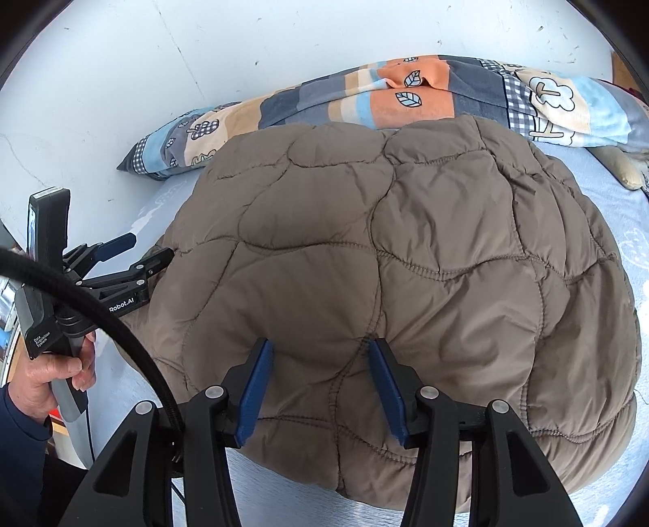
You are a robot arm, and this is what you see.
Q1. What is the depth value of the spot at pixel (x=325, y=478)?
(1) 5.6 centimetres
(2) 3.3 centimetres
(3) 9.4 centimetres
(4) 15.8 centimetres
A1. 3

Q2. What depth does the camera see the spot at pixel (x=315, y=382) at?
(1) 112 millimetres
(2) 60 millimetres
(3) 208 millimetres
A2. 1

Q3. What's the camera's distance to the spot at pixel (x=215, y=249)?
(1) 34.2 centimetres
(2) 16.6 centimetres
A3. 2

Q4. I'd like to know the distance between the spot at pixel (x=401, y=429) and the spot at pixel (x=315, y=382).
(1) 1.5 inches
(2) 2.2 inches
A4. 2

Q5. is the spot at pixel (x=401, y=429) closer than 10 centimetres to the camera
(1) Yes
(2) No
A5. 1

